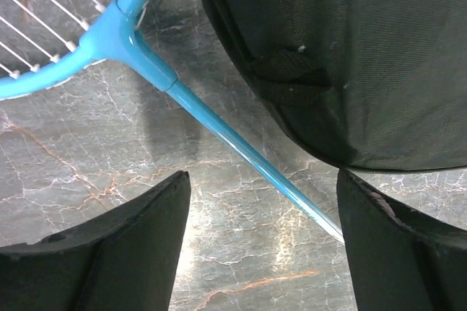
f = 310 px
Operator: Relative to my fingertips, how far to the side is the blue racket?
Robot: left: 4 in
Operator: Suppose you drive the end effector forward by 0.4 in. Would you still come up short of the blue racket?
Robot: yes
